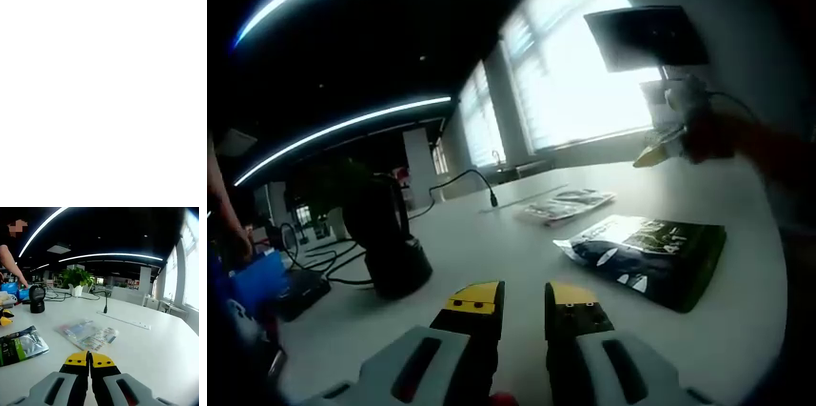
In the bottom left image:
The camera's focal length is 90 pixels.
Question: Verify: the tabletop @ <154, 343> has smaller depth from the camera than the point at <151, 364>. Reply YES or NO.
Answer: NO

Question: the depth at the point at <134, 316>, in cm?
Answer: Somewhere near 50.2 centimetres.

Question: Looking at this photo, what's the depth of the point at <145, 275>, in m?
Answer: Its depth is about 4.547 metres.

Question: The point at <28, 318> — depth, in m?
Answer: The camera is 0.276 metres from the point at <28, 318>.

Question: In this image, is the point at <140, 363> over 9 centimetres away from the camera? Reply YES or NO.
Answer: YES

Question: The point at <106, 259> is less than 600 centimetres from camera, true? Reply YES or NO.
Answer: YES

